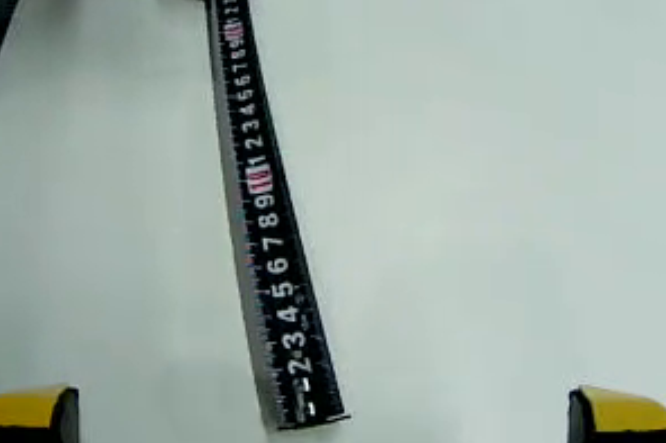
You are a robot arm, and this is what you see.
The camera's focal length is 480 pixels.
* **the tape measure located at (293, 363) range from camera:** 6.2 inches
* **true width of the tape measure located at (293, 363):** 1.1 inches
